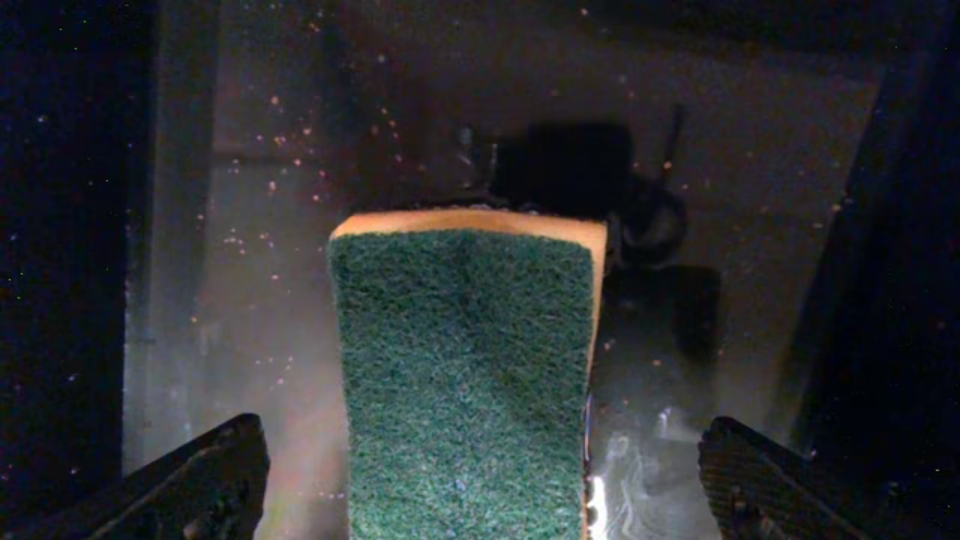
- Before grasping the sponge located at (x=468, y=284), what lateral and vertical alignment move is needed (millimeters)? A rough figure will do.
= left: 2 and up: 29
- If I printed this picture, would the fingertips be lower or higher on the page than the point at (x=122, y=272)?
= lower
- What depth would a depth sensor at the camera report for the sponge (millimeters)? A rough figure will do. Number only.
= 93
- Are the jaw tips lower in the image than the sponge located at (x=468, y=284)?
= yes
